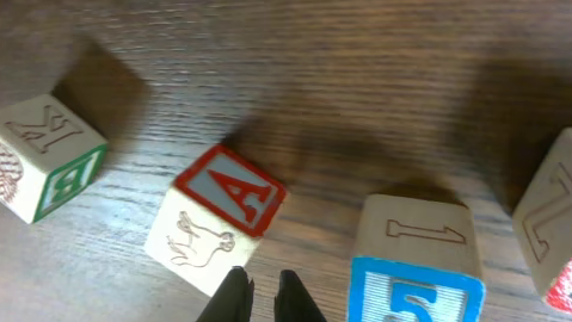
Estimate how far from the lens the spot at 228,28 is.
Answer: 11.2 centimeters
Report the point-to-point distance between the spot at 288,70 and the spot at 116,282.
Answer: 13.8 centimeters
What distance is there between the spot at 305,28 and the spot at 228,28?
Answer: 2.3 centimeters
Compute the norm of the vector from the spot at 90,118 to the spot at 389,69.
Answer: 11.0 centimeters
